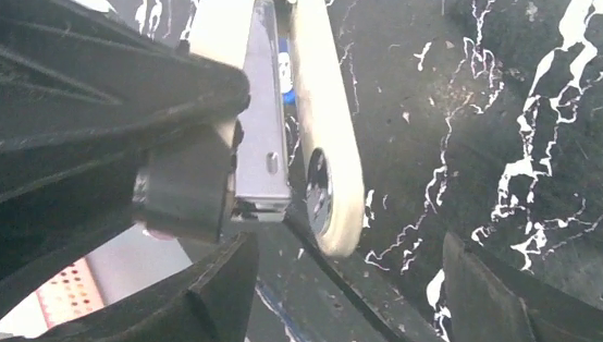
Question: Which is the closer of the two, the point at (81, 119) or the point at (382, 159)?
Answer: the point at (81, 119)

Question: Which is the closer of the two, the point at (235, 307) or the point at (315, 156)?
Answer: the point at (235, 307)

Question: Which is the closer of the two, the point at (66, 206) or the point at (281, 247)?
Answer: the point at (66, 206)

